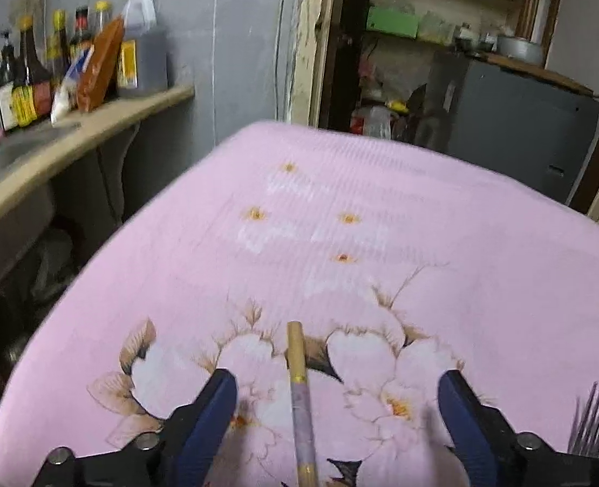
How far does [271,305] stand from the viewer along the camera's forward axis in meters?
0.177

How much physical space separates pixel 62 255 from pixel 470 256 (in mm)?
848

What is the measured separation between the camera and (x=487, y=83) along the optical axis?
0.754 metres

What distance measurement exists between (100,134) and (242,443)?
0.479m

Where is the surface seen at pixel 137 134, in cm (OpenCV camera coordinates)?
(-39.7, -27.5, 71.5)

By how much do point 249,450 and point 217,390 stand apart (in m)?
0.042

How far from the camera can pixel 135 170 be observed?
30.51 inches

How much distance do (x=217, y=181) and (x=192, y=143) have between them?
1.668 feet

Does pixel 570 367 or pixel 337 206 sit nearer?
pixel 570 367

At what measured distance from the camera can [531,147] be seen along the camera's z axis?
0.814 meters

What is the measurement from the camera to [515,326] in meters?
0.168

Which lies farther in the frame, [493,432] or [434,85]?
[434,85]

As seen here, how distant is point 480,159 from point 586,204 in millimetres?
370

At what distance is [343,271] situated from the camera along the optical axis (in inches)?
7.78

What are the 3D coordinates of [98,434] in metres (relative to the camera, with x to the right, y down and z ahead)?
(-0.096, 0.081, 0.112)

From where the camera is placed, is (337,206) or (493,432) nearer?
(493,432)

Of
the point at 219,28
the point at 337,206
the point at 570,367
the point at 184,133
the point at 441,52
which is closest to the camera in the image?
the point at 570,367

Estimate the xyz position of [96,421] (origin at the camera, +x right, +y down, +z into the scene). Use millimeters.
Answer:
(-98, 77, 117)

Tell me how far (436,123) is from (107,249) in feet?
3.670

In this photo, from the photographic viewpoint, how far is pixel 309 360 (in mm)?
151

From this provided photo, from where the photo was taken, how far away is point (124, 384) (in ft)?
0.442

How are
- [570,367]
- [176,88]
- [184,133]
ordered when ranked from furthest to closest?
[184,133] > [176,88] > [570,367]

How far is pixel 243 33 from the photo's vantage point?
1.777ft
